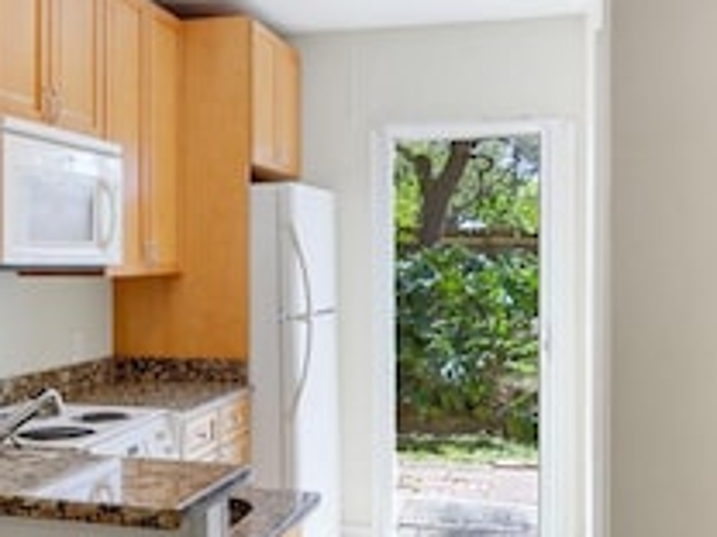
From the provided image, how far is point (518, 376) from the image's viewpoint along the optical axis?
4.85 m

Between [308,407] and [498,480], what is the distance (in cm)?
126

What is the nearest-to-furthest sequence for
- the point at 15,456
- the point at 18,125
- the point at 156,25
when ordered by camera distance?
the point at 15,456 < the point at 18,125 < the point at 156,25

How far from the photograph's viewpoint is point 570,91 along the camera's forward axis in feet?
14.9

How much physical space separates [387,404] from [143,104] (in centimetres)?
188

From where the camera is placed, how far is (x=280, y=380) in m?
4.05

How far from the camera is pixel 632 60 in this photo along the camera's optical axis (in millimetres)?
2160

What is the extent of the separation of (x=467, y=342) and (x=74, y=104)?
2382mm

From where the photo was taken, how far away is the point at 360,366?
15.6 feet

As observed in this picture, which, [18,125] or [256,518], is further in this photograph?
[18,125]

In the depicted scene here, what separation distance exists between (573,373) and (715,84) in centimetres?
255

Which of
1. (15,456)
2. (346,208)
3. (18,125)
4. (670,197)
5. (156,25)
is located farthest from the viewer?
(346,208)

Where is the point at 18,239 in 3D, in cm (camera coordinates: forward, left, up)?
(274, 98, 8)

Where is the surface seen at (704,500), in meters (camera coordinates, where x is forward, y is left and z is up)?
(2.15, -0.71, -0.49)

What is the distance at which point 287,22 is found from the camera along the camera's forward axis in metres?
4.54

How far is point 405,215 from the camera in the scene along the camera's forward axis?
485cm

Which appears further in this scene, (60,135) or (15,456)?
(60,135)

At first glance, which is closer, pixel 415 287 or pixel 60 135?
pixel 60 135

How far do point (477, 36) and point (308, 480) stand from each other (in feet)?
7.08

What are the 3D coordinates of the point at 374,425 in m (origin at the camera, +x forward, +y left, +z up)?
(4.74, -0.06, -0.75)

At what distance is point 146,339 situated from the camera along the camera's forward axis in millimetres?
4175

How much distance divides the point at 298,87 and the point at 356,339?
1239 mm

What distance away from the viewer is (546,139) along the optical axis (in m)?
4.59
